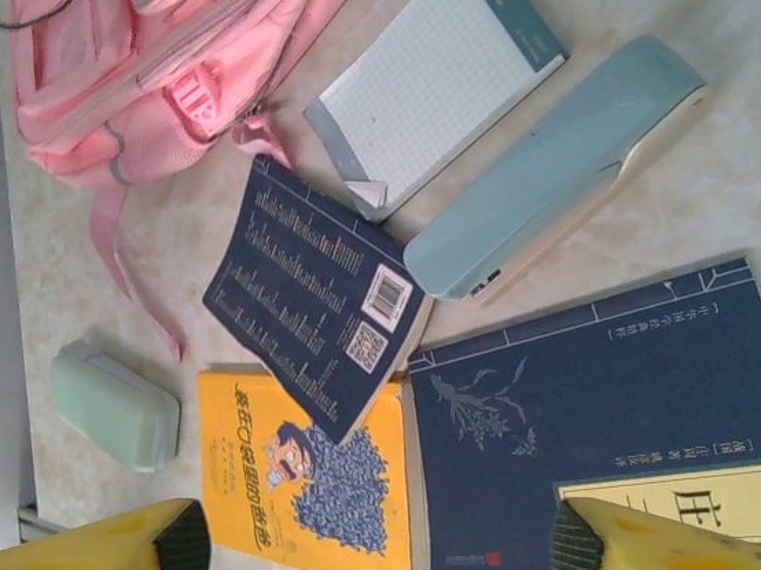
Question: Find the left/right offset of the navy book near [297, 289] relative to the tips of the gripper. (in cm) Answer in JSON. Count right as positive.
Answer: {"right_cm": -5.7}

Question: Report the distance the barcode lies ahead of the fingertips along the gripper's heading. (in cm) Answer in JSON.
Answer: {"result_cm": 23.8}

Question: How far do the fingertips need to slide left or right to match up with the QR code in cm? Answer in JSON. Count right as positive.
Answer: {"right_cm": -0.7}

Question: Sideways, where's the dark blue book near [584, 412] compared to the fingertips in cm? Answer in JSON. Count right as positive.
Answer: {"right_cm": 10.3}

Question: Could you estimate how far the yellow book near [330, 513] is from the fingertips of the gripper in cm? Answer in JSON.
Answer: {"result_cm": 30.1}

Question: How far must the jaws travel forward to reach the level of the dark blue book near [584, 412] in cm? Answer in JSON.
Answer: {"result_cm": 15.3}

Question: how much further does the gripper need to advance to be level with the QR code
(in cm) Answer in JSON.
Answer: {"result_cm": 23.4}

